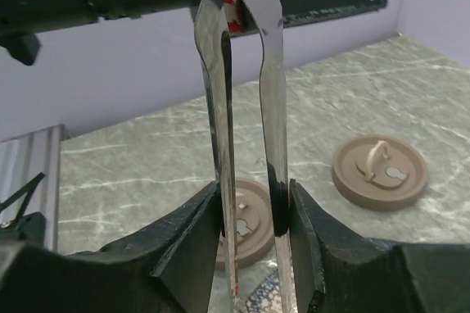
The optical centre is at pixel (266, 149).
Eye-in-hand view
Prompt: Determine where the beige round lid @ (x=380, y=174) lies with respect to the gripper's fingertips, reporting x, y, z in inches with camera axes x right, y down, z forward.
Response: 5.8, 0.5, 9.8

